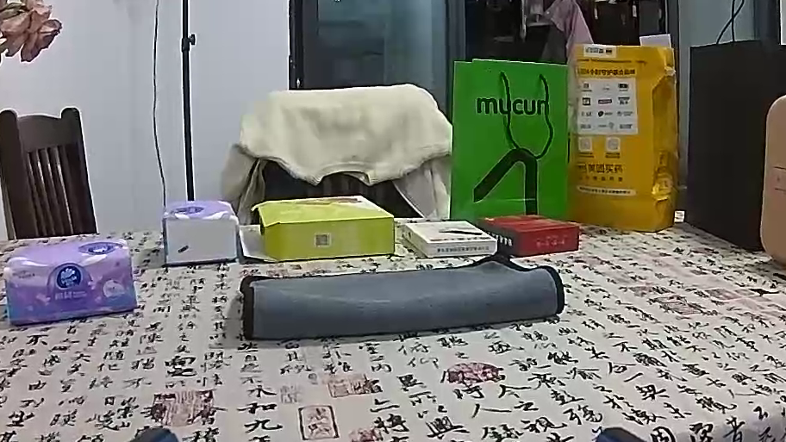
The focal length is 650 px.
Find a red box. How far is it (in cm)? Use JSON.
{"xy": [528, 235], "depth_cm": 83.4}
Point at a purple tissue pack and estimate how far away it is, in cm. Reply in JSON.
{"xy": [73, 278], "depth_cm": 57.2}
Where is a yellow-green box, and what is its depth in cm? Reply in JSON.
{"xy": [298, 227], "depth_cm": 81.0}
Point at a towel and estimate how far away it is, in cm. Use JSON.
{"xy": [380, 134], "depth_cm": 177.6}
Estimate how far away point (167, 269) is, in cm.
78.9
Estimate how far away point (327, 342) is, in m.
0.539
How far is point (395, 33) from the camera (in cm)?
241.8
